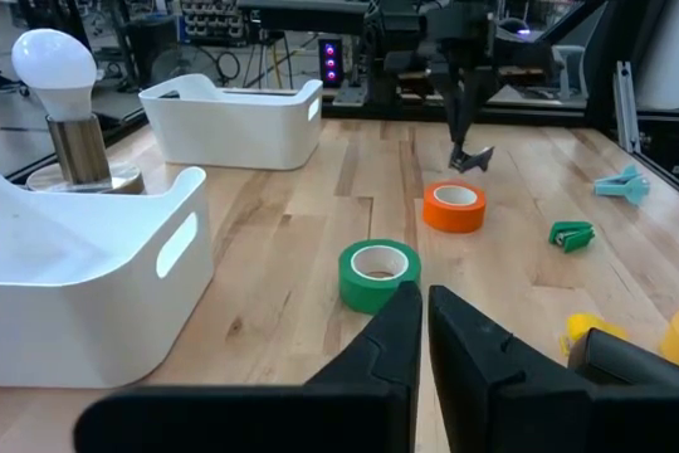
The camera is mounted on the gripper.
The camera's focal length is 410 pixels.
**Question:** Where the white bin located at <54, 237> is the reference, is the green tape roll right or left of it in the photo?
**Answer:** right

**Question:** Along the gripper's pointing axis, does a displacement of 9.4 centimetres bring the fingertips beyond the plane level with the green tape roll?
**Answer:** Nope

